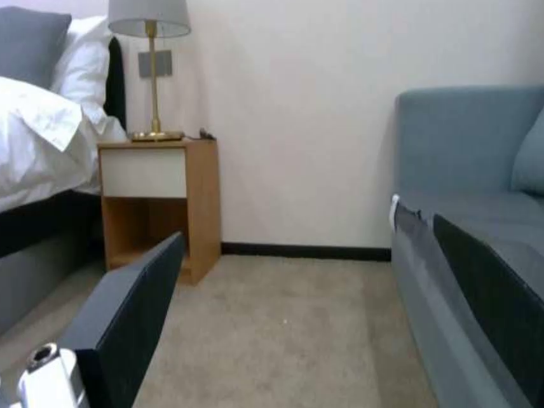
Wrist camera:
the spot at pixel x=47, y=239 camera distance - 1.2 metres
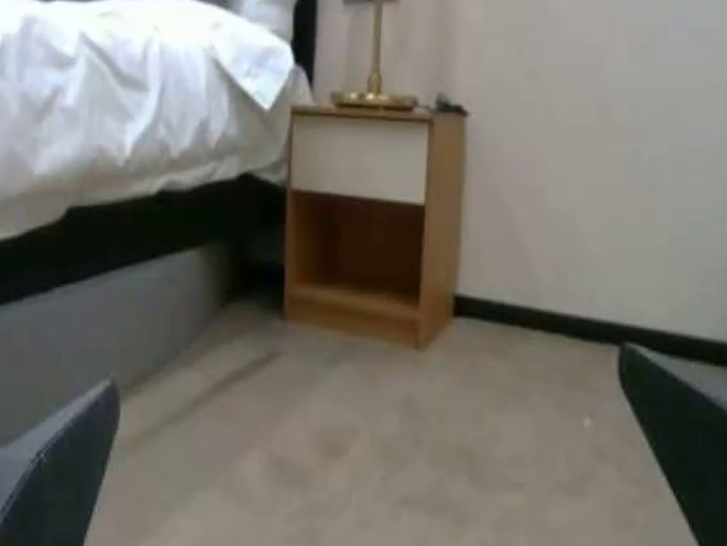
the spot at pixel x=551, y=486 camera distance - 1.0 metres
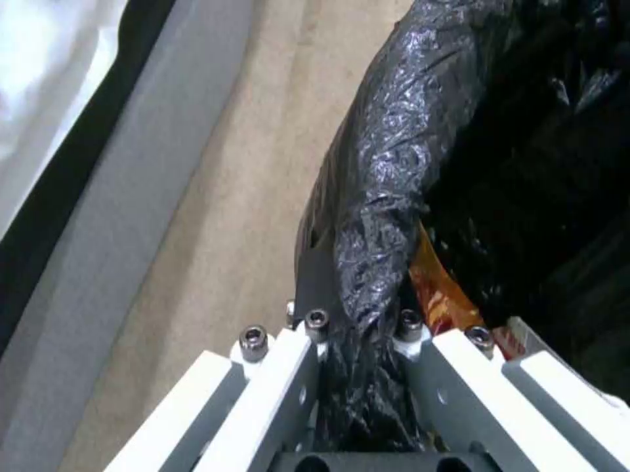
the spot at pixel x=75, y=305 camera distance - 0.4 metres
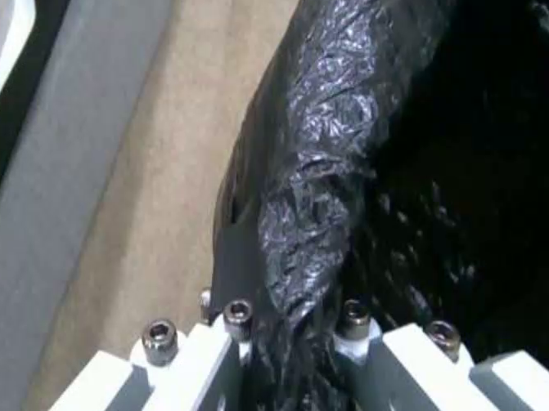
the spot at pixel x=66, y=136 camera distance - 0.5 metres
